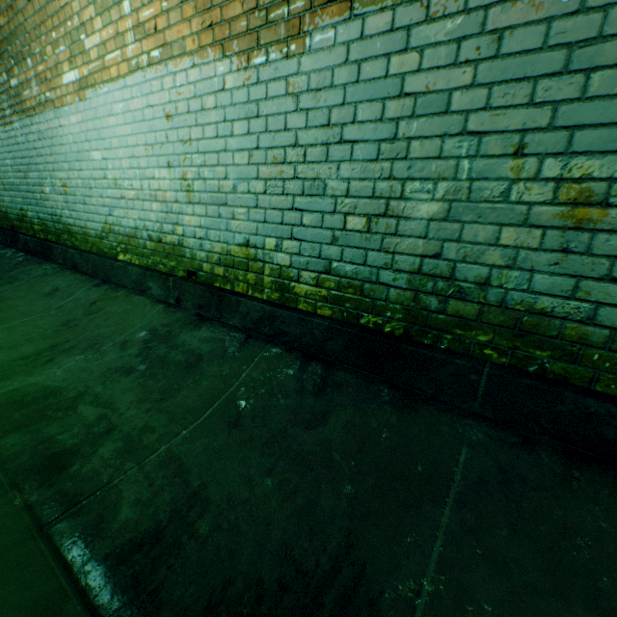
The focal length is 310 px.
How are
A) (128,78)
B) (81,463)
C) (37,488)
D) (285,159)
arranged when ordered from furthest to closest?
(128,78) → (285,159) → (81,463) → (37,488)

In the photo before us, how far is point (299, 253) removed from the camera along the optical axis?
2.03m

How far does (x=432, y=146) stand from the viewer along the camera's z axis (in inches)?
57.6

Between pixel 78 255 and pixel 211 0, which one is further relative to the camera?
pixel 78 255

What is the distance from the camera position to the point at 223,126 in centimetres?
217

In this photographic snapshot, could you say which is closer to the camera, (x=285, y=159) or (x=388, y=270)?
(x=388, y=270)

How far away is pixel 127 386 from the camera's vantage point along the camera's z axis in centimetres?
201

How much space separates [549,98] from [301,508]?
190 centimetres

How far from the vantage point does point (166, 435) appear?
64.2 inches

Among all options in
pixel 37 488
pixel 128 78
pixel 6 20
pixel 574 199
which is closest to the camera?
pixel 574 199

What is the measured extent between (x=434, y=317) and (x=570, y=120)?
951 millimetres

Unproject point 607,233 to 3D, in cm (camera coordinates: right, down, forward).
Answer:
(115, -29, 119)

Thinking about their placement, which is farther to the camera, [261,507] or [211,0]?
[211,0]

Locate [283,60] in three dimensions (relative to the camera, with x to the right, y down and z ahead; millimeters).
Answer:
(-143, -1443, 1793)

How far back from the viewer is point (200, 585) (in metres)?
1.03

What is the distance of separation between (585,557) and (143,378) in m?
2.32

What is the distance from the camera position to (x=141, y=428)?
1.68 meters

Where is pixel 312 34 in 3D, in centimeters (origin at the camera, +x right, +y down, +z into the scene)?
(2, -148, 166)

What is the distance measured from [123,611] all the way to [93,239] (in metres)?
3.82

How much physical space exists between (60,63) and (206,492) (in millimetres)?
4390

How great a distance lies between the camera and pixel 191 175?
247 centimetres

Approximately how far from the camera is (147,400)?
1.88 m

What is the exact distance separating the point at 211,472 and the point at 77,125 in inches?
154
